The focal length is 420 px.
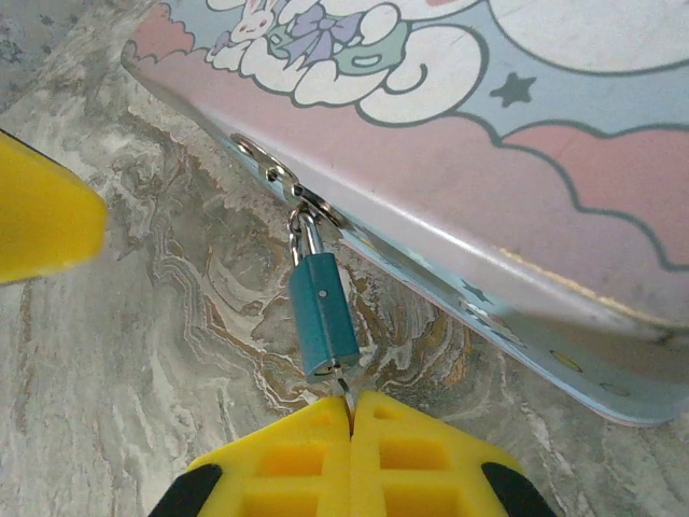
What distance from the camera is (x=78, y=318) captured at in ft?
0.700

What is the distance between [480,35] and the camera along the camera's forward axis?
6.4 cm

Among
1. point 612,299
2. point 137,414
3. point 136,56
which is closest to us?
point 612,299

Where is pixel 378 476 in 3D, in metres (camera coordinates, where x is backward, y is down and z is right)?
(-0.061, 0.032, 0.005)

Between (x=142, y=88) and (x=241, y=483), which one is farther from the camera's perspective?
(x=142, y=88)

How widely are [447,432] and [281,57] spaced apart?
0.081 meters

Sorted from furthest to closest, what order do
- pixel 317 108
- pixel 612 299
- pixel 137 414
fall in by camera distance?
pixel 137 414 → pixel 317 108 → pixel 612 299

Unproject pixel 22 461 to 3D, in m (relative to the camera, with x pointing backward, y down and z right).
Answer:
(-0.184, 0.089, -0.143)

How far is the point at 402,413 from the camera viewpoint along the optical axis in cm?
8.2

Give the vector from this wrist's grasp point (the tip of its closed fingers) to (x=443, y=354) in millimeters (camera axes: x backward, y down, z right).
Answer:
(-28, -8, 27)

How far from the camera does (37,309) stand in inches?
9.28

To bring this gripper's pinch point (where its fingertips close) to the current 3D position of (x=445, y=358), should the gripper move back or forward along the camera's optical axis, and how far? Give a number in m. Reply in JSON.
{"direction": "forward", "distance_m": 0.027}

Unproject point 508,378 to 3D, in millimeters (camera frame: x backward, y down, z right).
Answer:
(-110, 31, 43)

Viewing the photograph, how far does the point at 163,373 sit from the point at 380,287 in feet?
0.317

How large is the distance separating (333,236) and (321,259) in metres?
0.016

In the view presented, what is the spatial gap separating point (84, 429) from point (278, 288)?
104 millimetres

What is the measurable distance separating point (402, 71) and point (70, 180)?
9.2 cm

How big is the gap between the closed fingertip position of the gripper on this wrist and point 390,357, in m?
0.037

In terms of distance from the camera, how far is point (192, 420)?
0.496ft

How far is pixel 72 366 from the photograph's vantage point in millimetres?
197

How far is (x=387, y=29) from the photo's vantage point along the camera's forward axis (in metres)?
0.075

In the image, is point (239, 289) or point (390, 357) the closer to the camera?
point (390, 357)

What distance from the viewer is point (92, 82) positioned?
1.207 ft

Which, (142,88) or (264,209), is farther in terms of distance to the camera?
(142,88)

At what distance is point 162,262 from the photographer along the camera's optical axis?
0.664ft

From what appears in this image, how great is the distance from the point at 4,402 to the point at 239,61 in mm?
220

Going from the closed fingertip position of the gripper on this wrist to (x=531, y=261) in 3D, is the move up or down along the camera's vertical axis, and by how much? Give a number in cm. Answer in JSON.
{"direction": "up", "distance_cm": 3.5}
